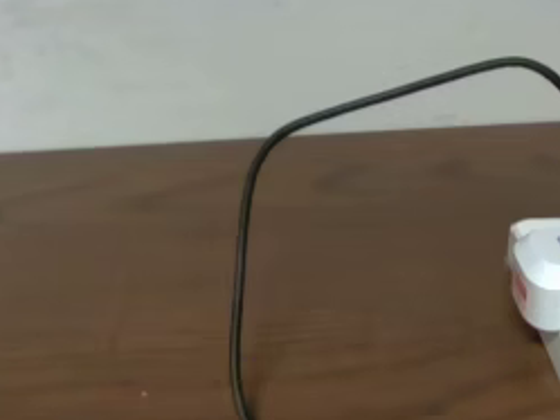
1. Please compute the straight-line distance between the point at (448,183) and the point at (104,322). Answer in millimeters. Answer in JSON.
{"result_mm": 252}
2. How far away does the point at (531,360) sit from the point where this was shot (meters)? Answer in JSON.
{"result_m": 0.342}
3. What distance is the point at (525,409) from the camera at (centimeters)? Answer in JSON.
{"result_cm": 31.4}
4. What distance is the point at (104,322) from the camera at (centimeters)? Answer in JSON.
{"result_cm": 41.5}
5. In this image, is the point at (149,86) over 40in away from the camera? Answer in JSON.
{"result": false}
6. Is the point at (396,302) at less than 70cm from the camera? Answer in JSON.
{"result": true}
